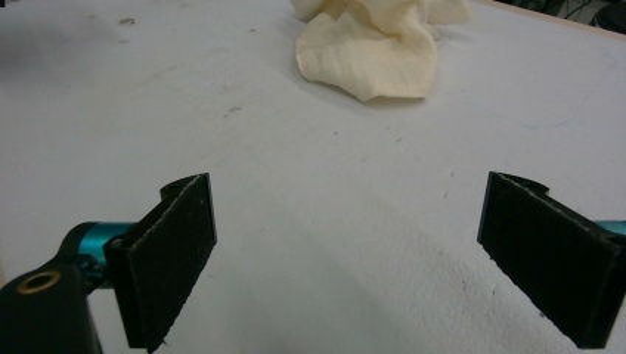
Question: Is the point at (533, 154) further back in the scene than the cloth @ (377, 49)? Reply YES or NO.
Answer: NO

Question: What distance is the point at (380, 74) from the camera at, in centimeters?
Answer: Estimated at 24.5 cm.

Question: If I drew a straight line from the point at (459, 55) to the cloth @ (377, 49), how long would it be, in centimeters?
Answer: roughly 9.4 cm

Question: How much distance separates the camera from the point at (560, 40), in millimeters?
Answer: It's roughly 322 mm from the lens.

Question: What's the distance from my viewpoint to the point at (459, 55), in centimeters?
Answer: Its depth is about 30.4 cm.

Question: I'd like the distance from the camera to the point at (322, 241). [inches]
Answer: Around 6.6 in.

